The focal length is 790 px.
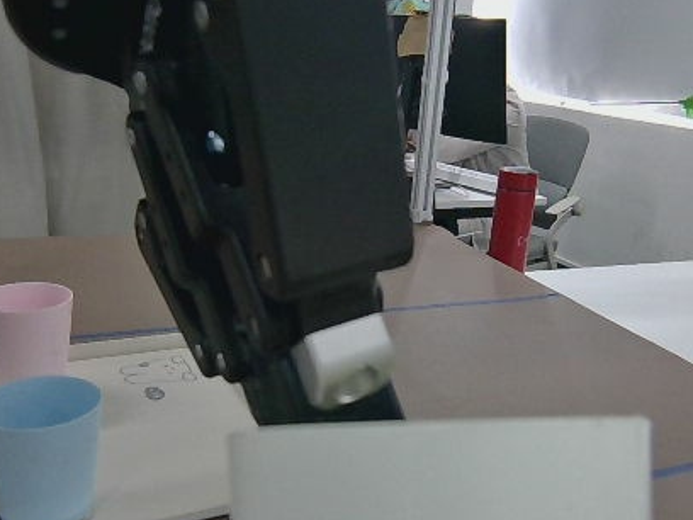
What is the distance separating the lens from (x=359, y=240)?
17.8 centimetres

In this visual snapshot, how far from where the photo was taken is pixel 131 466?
1.931 ft

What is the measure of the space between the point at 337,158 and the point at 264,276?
0.103ft

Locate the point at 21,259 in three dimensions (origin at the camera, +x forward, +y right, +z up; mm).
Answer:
(1050, -428, 1)

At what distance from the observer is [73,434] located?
1.576 ft

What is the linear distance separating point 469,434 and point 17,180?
167.5 centimetres

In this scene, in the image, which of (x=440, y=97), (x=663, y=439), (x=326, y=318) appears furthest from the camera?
(x=440, y=97)

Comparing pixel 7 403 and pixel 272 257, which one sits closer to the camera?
pixel 272 257

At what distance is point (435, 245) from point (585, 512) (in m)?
1.124

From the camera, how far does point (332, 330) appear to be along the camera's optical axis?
187 mm

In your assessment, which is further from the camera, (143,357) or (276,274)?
(143,357)

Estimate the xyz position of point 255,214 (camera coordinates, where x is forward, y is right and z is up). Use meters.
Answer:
(0.175, -0.020, 0.010)

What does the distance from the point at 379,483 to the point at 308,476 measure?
12 mm

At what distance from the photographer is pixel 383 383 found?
0.196m

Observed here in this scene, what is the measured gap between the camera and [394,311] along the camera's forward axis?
0.946 metres

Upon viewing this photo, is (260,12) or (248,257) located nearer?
(260,12)

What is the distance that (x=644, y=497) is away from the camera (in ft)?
0.446

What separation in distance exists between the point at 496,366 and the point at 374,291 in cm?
64.3

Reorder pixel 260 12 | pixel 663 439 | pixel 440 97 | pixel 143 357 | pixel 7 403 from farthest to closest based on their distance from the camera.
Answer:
pixel 440 97
pixel 143 357
pixel 663 439
pixel 7 403
pixel 260 12

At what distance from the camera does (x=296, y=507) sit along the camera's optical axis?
0.129m

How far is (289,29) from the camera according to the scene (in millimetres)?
165

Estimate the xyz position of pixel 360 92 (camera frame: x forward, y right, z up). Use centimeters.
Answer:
(17.3, 0.3, 3.7)

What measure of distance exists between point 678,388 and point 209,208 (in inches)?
27.75
